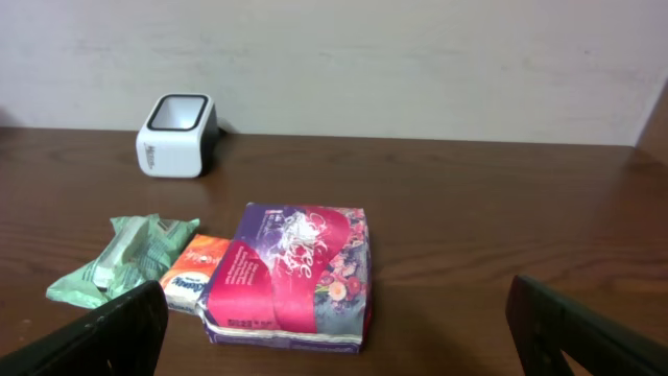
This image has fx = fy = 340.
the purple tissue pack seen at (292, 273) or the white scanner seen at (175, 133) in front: the purple tissue pack
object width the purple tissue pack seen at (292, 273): 116 millimeters
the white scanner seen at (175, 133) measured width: 112 millimeters
